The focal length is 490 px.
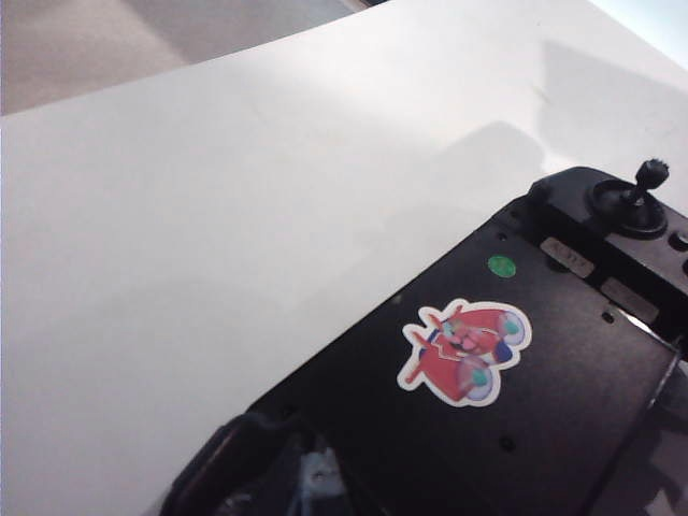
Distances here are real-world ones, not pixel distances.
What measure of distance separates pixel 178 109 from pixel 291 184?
60 mm

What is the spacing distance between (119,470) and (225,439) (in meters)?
0.039

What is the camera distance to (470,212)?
0.739 ft

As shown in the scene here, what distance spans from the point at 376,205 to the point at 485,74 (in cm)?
13.8

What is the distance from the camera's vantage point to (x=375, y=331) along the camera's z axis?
14.7 cm

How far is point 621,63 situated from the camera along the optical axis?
34.7 cm

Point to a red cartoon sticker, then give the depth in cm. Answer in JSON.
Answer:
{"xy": [464, 350], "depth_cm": 14.9}

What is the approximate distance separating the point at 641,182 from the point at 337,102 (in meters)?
0.139

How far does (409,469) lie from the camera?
0.122 meters

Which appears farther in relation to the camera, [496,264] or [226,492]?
[496,264]

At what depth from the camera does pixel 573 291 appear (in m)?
0.172

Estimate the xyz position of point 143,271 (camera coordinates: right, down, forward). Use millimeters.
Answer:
(-71, 4, 166)

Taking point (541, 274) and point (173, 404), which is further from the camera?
point (541, 274)

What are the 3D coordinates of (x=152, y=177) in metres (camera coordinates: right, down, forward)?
(-0.077, -0.031, 0.189)

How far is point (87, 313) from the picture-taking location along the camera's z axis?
0.503 feet

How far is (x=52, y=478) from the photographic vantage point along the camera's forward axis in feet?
0.417

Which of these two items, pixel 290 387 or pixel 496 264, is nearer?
pixel 290 387

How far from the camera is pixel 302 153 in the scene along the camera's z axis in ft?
0.715
